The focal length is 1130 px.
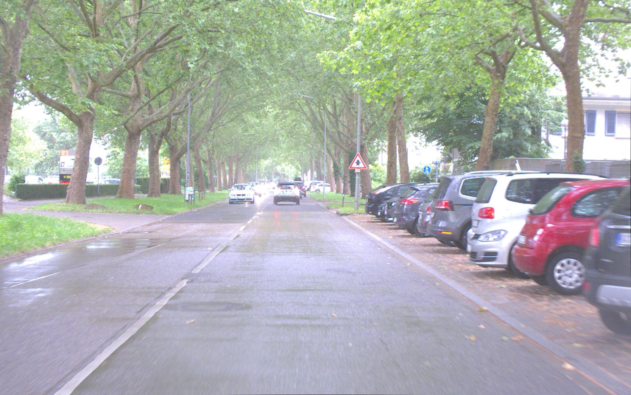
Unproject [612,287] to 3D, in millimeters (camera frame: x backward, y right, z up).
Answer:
(-10077, 2678, -835)

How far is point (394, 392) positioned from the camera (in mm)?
8461

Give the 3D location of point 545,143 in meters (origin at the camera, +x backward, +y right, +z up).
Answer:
(-62.64, 12.89, 2.76)

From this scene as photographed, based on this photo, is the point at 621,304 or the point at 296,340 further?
the point at 296,340

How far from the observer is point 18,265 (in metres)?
22.1

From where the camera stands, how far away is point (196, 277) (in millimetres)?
18589

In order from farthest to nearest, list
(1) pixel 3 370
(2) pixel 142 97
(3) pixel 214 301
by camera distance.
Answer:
(2) pixel 142 97
(3) pixel 214 301
(1) pixel 3 370

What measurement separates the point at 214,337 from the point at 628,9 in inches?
1163

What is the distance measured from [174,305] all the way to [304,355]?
4.56m

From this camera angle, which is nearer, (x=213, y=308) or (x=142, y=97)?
(x=213, y=308)

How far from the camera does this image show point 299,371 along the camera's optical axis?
9.37 metres

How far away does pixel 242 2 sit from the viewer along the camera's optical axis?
174 feet

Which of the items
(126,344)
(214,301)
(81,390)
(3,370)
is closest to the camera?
(81,390)

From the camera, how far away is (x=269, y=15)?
1864 inches

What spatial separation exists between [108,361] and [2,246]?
1467cm

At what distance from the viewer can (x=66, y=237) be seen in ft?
94.7

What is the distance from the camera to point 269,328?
12.0 m

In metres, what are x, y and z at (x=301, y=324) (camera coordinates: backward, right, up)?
(-12.54, -0.13, -1.44)

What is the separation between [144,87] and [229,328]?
181 ft

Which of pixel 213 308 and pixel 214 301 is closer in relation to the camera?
pixel 213 308

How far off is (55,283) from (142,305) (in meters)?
3.97

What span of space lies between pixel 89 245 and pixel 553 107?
4007 cm

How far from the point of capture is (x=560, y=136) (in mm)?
65592
